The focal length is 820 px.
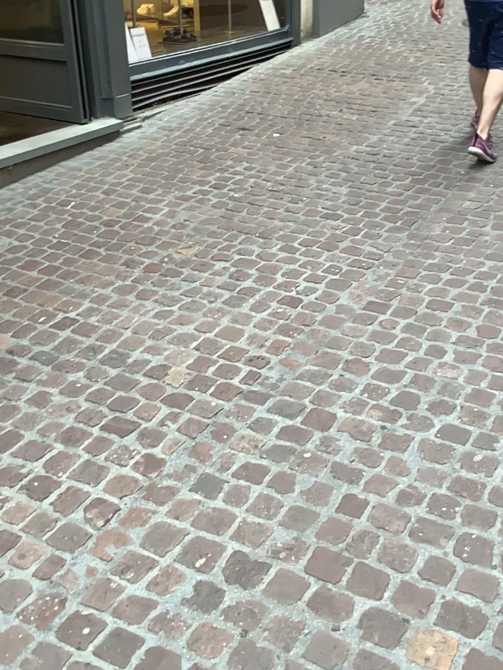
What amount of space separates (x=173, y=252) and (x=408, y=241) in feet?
3.51

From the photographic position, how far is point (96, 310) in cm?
328

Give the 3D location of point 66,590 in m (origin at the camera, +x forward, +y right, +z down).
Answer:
(2.06, -0.46, 0.63)

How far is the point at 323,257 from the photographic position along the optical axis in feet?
11.8

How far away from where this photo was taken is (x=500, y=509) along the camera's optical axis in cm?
218

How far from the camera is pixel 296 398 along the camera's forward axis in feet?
8.84

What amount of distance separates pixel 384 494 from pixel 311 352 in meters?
0.78

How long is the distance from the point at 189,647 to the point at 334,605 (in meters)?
0.35

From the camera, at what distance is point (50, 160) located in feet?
16.0

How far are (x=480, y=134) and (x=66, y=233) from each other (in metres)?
2.40

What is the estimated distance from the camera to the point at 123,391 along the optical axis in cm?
279

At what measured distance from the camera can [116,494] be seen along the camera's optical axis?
7.71ft

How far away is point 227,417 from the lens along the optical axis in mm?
2633

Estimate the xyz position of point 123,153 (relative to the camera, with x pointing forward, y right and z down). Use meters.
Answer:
(4.97, -0.78, -1.11)

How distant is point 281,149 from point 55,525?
3192 mm

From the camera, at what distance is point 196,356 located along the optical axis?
9.69 feet

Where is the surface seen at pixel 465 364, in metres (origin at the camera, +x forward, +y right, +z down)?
(2.79, 0.74, 0.10)

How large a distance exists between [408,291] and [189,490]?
1.38 meters
